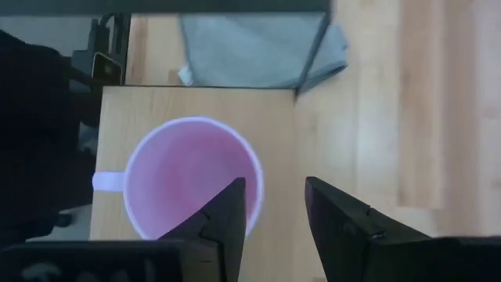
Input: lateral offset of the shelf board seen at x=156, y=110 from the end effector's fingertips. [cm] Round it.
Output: Left by 10 cm.
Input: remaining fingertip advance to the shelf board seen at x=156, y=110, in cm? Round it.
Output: 15 cm.
